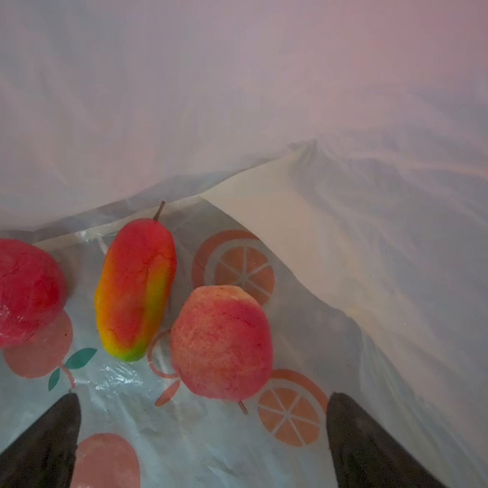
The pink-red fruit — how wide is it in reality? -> Somewhere near 0.056 m.
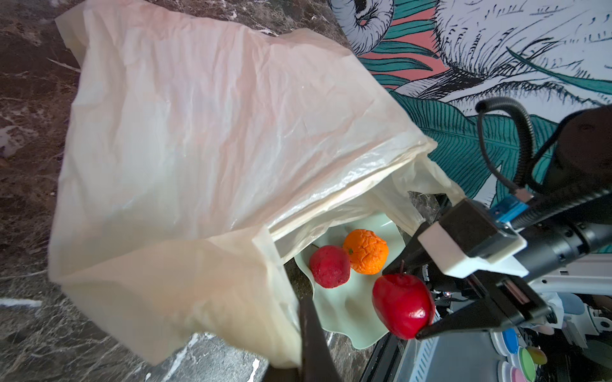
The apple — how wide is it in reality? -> Somewhere near 0.050 m.
